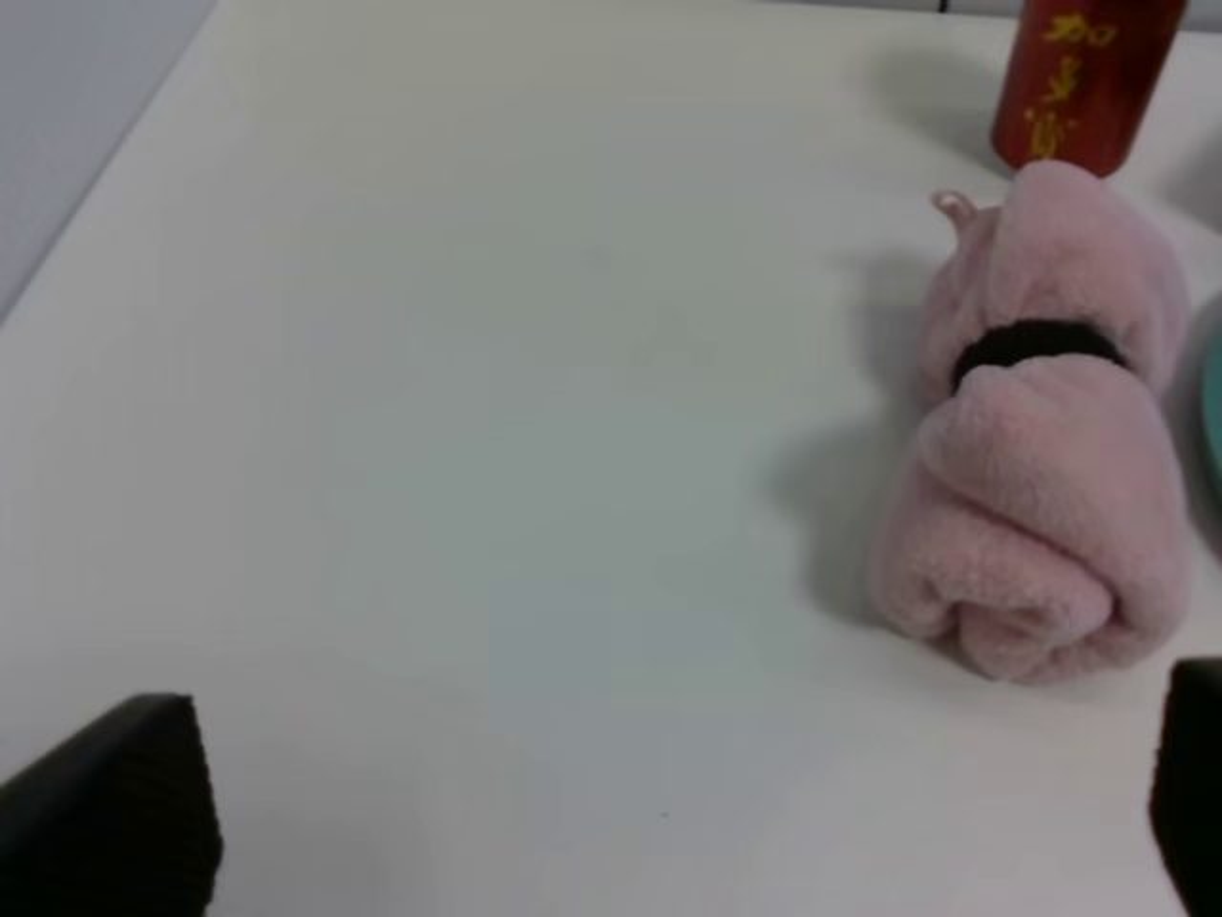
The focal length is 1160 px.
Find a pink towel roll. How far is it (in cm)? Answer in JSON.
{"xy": [1033, 543], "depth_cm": 33.9}
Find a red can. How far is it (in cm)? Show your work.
Location: (1089, 58)
Opposite edges: (1010, 61), (1151, 96)
Size in the image = √((1151 - 1010)² + (96 - 61)²) = 145 px
Actual size ≈ 6.1 cm
Distance = focal length · actual size / size in the image = 1160 · 6.1 / 145 = 48.8 cm
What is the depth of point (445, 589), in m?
0.413
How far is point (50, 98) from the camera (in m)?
0.540
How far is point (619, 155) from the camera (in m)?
0.567
